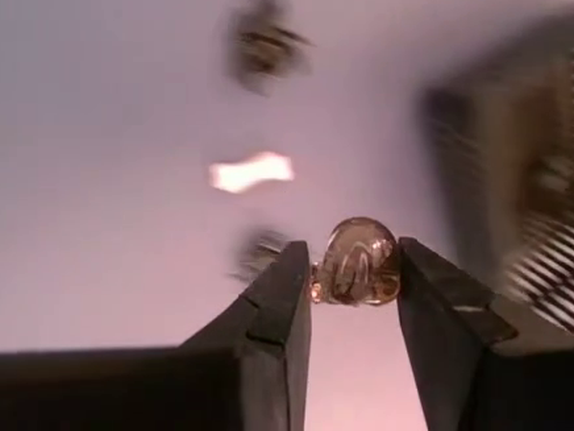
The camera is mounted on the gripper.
How wide is the brownish trinket at [350, 266] where the fingers would close on it? [cm] Tell me briefly.
Maybe 1.8cm.
Checking: how far is the brownish trinket at [350, 266] from my camera right now? [cm] Answer in a sentence.
The depth is 9.9cm.
